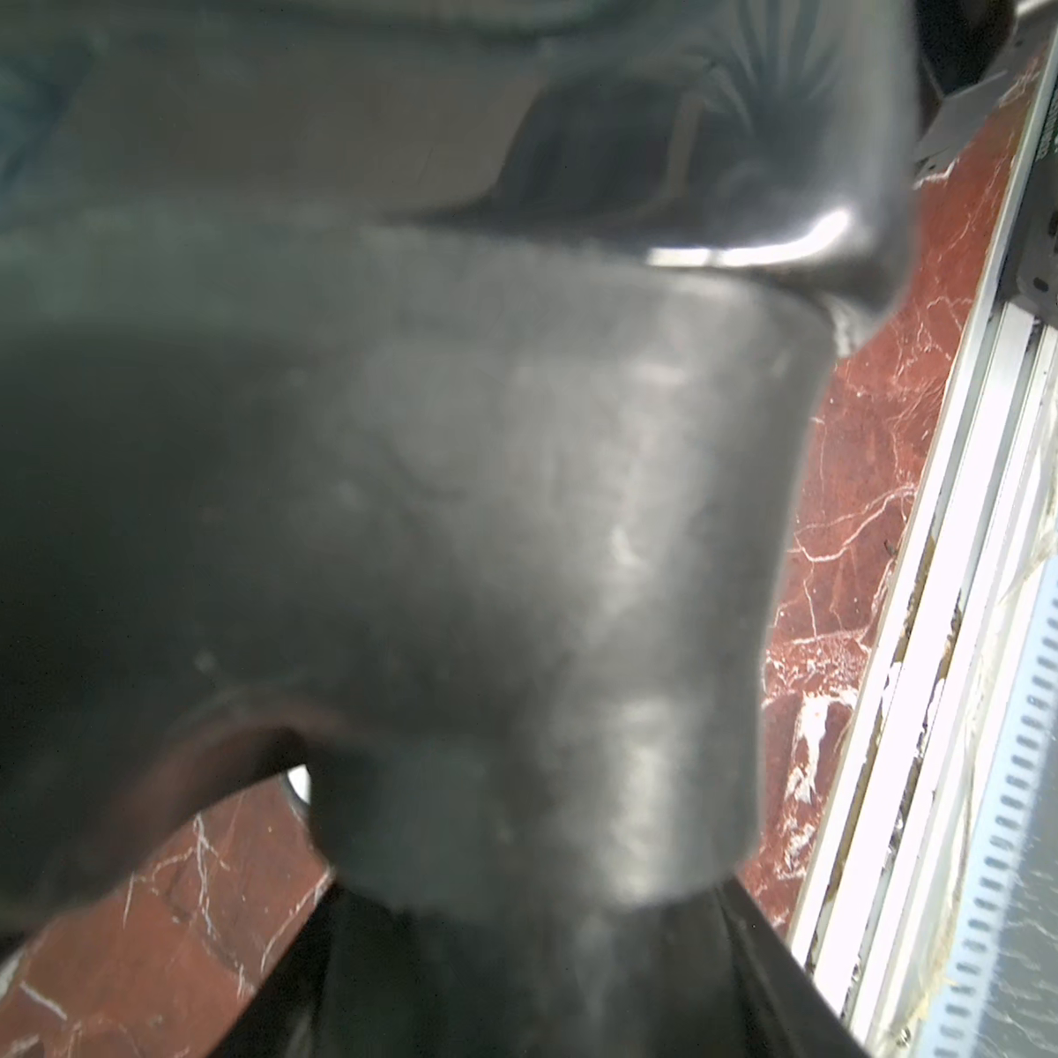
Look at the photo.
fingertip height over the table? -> The tips are 182 millimeters up.
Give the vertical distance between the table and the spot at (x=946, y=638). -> Its height is 0 millimeters.
